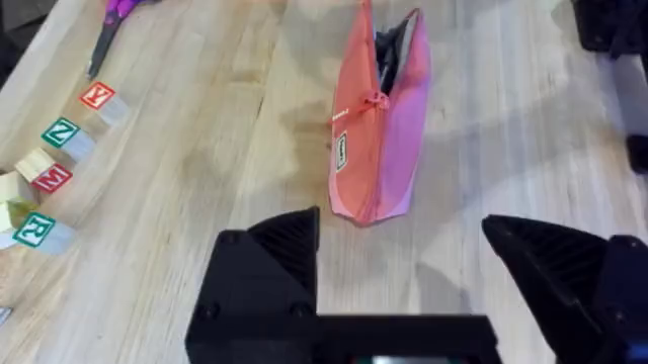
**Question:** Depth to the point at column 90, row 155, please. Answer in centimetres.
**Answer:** 40.6 cm

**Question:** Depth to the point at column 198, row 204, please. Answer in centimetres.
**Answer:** 38.0 cm

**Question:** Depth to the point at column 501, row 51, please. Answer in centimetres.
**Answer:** 45.8 cm

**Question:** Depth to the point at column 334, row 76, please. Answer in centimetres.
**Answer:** 44.5 cm

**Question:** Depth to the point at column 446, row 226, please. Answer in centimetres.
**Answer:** 36.6 cm

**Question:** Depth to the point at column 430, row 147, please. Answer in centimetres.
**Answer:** 40.3 cm

